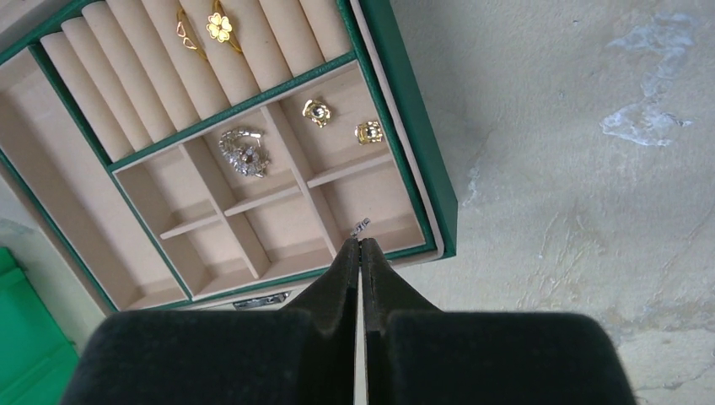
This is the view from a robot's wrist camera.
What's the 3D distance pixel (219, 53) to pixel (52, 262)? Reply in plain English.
29.9 cm or so.
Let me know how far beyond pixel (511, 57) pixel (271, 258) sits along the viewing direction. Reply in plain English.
I'd say 2.8 cm.
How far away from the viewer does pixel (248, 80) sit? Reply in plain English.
The camera is 15.5 cm from pixel (248, 80).
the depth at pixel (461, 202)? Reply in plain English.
About 21.3 cm from the camera.
